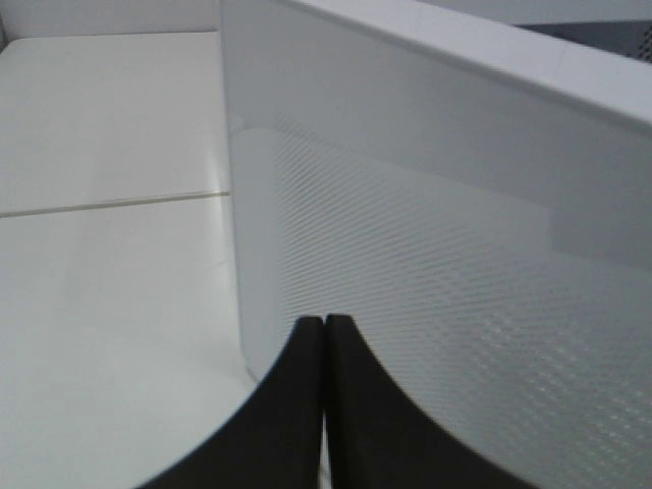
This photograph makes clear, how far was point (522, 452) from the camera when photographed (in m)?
0.153

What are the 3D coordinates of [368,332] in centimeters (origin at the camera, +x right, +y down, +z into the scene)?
(1.7, 4.4, 19.8)

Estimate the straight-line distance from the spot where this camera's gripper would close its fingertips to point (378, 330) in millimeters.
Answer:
75

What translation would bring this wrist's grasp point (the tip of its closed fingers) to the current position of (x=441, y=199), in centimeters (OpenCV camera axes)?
(3.3, -3.8, 2.2)

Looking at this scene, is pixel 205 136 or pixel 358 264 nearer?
pixel 358 264

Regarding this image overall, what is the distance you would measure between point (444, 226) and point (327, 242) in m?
0.064

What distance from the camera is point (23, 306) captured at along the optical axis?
1.336 ft

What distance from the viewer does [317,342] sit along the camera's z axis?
10.1 centimetres

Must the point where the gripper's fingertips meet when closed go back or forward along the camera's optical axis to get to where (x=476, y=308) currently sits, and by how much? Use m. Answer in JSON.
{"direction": "forward", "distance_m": 0.026}

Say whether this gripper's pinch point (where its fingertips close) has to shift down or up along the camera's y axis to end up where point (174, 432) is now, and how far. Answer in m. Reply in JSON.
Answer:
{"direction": "down", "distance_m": 0.100}

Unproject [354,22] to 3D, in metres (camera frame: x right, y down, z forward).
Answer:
(0.008, -0.056, 0.141)

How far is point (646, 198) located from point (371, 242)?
3.60 inches

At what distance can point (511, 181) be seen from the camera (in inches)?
4.81

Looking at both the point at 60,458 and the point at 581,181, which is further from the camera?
the point at 60,458

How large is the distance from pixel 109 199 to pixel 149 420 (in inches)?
10.91

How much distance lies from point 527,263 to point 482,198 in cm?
2.0

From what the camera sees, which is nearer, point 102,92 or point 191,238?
point 191,238

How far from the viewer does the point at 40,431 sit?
0.319m

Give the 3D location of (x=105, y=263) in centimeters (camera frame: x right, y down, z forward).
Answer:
(-19.4, 3.6, 44.9)

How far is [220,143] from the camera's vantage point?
2.060 feet

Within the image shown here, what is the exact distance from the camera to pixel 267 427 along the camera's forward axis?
0.239 ft

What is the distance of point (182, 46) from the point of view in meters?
0.888

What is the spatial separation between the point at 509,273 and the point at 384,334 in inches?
2.71

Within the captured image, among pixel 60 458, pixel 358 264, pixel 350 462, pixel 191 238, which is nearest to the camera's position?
pixel 350 462

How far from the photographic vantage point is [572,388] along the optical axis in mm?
129

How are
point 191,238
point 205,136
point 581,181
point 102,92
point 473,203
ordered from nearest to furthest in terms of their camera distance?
point 581,181 → point 473,203 → point 191,238 → point 205,136 → point 102,92

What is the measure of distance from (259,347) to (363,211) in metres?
0.158
